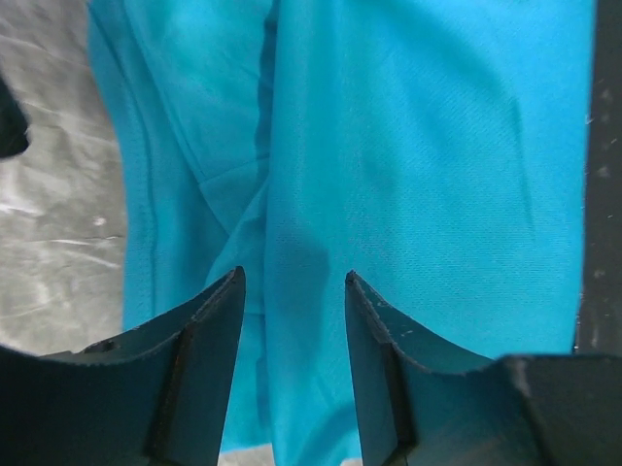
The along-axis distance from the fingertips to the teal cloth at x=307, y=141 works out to 2.2 inches.
